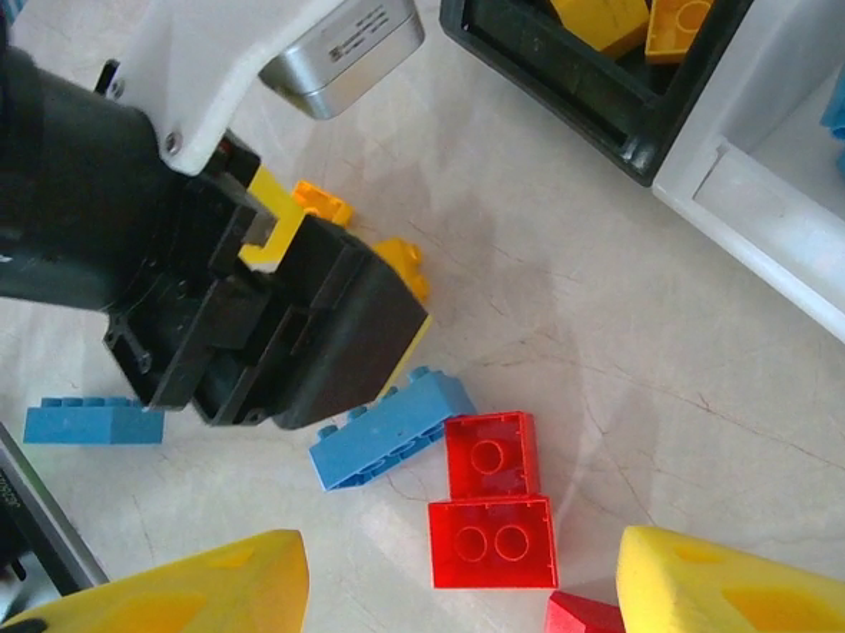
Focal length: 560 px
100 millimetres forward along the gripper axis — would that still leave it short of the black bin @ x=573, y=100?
yep
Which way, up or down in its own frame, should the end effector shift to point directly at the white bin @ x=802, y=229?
up
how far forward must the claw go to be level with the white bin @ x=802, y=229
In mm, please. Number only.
102
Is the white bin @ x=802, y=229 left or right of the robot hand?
right
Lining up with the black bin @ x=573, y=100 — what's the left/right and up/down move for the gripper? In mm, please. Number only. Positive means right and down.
(44, -62)
